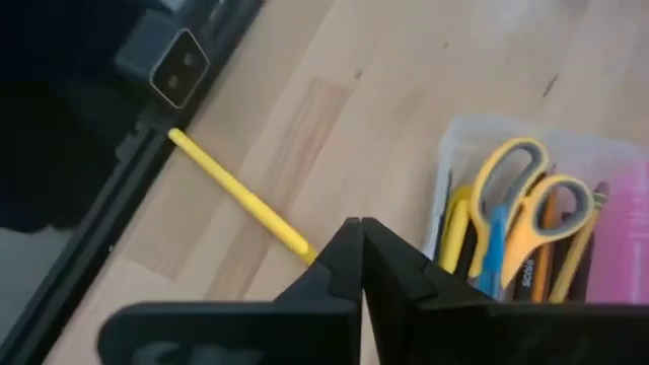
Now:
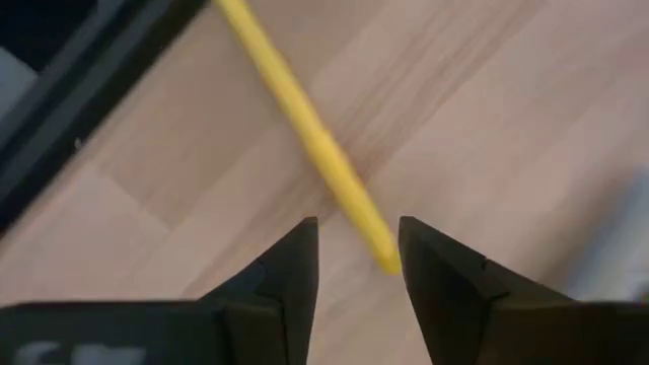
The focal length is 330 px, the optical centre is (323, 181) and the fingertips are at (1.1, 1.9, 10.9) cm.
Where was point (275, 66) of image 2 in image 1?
[214, 168]
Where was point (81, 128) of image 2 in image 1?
[111, 238]
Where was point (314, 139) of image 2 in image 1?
[247, 200]
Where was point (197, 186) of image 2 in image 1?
[185, 249]
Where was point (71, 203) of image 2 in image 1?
[110, 284]
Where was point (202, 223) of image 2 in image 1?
[192, 272]
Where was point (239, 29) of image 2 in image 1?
[191, 155]
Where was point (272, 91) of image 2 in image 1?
[217, 182]
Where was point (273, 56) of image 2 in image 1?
[212, 163]
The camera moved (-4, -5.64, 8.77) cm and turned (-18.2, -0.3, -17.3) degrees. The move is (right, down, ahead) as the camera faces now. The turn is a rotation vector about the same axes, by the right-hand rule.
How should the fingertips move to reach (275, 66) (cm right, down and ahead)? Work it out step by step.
Match in image 1: (214, 168)
Lens distortion: small
Corrected for the turn = (214, 168) rotated by (18.2, 0.3, 17.3) degrees = (233, 24)
Disparity in x = 233 - 275 = -42 px
Pixels from centre = 233 - 323 = -90 px
Depth = (focal length * move right - pixels from centre * move ahead) / disparity = (330 * (-4) - (-90) * 8.77) / (-42) = (-1320 - (-789.3)) / (-42) = -530.7 / (-42) = 12.6 cm
Right of the camera = (x - centre x) * depth / focal length = (275 - 323) * 12.6 / 330 = -1.8 cm
Down from the camera = (y - centre y) * depth / focal length = (66 - 181) * 12.6 / 330 = -4.4 cm
From the fingertips = (right, down, depth) - fingertips = (-1.8, -4.4, 12.6) - (1.1, 1.9, 10.9) = (-2.9, -6.3, 1.7) cm
Would closing now pinch that exact spot? no
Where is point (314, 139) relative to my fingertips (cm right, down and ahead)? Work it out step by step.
Match in image 1: (247, 200)
Lens distortion: small
Corrected for the turn = (247, 200) rotated by (18.2, 0.3, 17.3) degrees = (259, 70)
Disparity in y = 70 - 139 = -69 px
Pixels from centre = 70 - 181 = -111 px
Depth = (focal length * move down - pixels from centre * move ahead) / disparity = (330 * (-5.64) - (-111) * 8.77) / (-69) = (-1861.2 - (-973.47)) / (-69) = -887.73 / (-69) = 12.9 cm
Right of the camera = (x - centre x) * depth / focal length = (314 - 323) * 12.9 / 330 = -0.4 cm
Down from the camera = (y - centre y) * depth / focal length = (139 - 181) * 12.9 / 330 = -1.6 cm
From the fingertips = (right, down, depth) - fingertips = (-0.4, -1.6, 12.9) - (1.1, 1.9, 10.9) = (-1.5, -3.5, 2.0) cm
Would closing now pinch that exact spot? no
